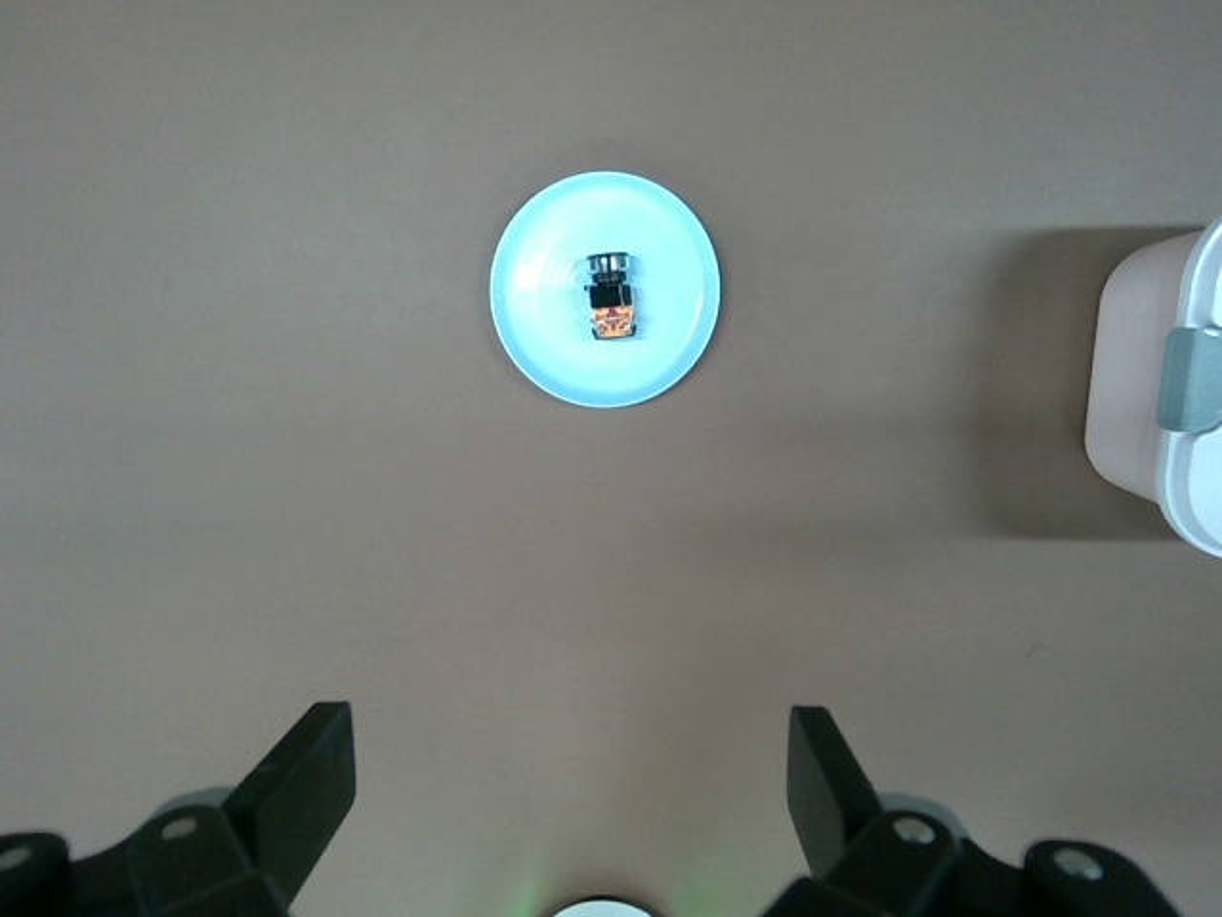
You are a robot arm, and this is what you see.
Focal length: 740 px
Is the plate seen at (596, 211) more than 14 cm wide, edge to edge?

Yes.

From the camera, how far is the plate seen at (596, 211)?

59.4 cm.

